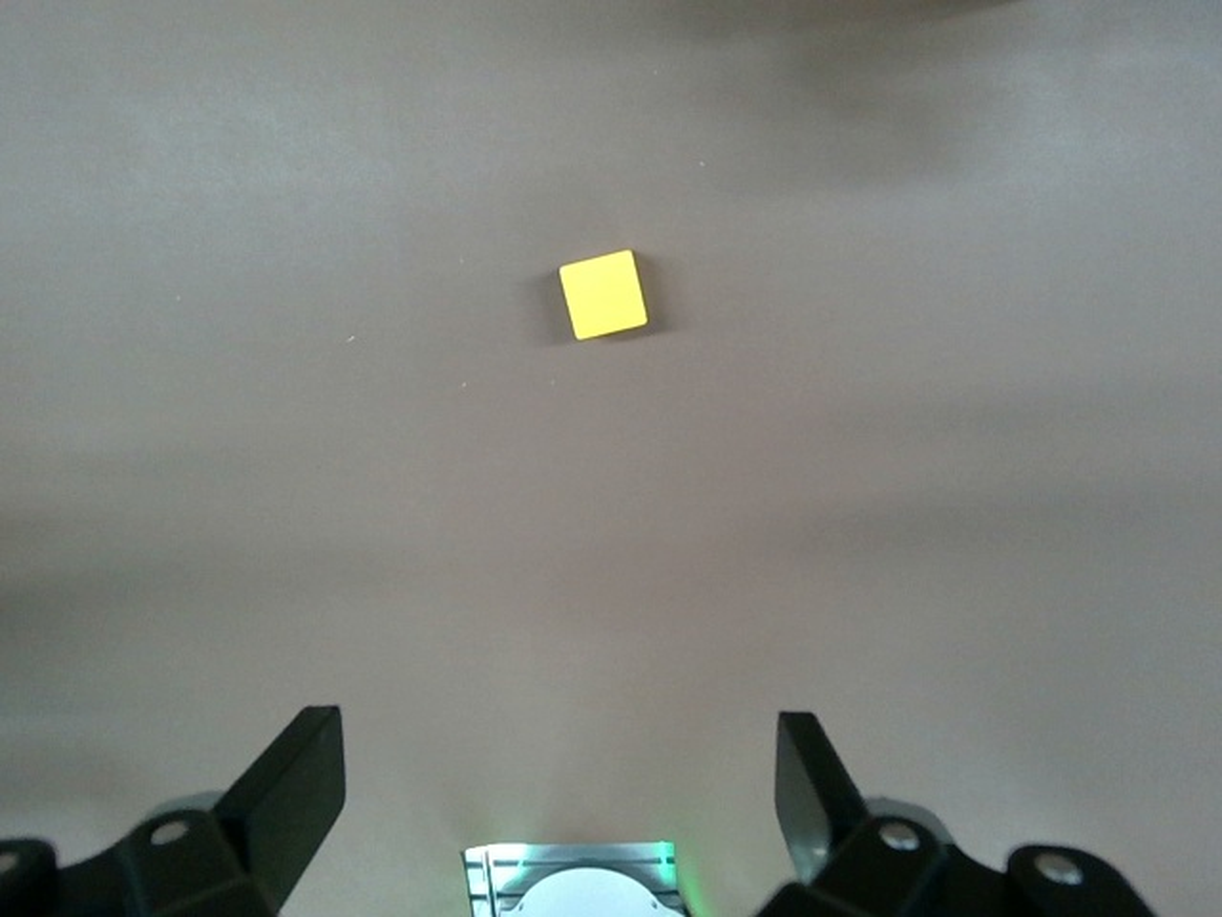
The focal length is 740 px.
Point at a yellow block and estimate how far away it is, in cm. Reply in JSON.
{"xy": [604, 297], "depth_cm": 49.4}
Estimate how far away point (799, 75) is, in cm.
49.4
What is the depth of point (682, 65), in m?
0.49
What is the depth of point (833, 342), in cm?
54.4
